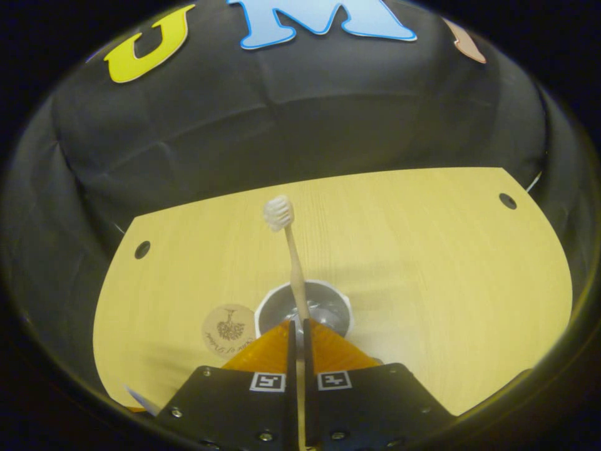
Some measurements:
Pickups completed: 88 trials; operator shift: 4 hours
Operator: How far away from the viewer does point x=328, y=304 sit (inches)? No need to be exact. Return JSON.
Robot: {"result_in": 7}
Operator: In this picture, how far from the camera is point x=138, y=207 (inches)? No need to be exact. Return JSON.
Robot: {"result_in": 21}
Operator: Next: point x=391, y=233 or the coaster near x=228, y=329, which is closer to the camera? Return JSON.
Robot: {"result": "coaster near x=228, y=329"}
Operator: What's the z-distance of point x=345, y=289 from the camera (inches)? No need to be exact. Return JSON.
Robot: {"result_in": 10}
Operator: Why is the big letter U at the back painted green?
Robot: It's yellow, not green.
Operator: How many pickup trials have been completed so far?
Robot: So far, 88 trials have been completed.
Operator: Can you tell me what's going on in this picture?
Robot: A gripper holds a brush with a pale head above a light wooden table, with a bowl-like container and a round tan disc on it and large colourful letters on a dark backdrop behind.
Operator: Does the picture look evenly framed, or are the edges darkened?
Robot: The edges are dark and curved, as with a fisheye lens.
